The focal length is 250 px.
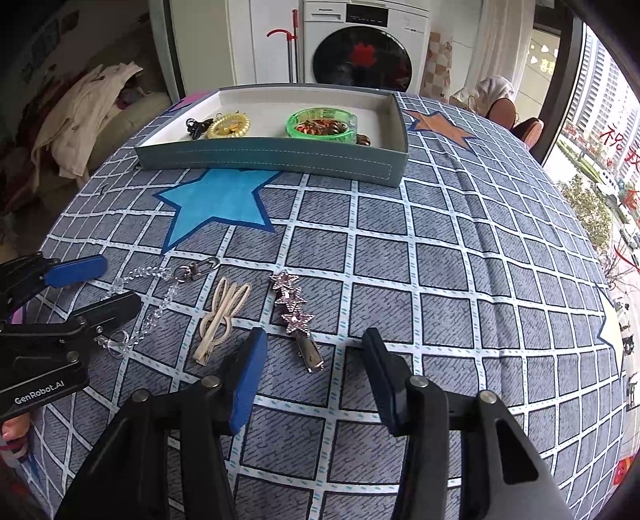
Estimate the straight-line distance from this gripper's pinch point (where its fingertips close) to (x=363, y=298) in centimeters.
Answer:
3.7

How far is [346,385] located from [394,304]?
5.5 centimetres

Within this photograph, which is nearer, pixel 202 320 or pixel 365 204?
pixel 202 320

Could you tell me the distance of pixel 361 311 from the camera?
13.7 centimetres

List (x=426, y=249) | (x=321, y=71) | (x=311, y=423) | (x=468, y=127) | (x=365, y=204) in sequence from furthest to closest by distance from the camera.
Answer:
1. (x=321, y=71)
2. (x=468, y=127)
3. (x=365, y=204)
4. (x=426, y=249)
5. (x=311, y=423)

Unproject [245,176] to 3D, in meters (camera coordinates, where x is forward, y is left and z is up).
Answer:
(0.207, 0.062, 0.088)

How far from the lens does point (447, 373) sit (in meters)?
0.114

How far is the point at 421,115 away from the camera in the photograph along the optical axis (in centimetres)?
31.8

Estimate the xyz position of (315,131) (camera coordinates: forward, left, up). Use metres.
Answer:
(0.232, -0.003, 0.151)

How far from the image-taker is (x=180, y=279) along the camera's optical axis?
5.80 inches

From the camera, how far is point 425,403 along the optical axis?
0.060m

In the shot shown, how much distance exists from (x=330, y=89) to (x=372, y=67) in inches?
37.82

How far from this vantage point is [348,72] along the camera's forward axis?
0.906m

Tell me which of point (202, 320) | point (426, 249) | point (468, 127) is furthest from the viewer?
point (468, 127)

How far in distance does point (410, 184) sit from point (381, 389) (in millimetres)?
187

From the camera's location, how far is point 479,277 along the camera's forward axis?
148 mm

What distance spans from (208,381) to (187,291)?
0.086m

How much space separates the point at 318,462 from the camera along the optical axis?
0.092m

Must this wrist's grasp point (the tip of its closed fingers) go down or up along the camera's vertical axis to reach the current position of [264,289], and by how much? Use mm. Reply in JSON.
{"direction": "up", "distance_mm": 27}

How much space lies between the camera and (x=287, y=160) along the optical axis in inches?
7.77

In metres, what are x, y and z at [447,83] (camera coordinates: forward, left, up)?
(0.875, -0.726, 1.025)

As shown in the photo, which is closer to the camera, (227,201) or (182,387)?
(182,387)

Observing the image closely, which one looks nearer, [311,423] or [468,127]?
[311,423]

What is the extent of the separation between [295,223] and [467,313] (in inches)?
5.22

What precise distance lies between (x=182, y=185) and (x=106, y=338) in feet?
0.513

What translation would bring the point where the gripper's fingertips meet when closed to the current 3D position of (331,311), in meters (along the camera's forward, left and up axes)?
(0.008, -0.009, 0.015)

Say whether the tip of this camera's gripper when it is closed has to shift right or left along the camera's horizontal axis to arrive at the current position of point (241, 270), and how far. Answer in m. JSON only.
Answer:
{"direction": "left", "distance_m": 0.047}
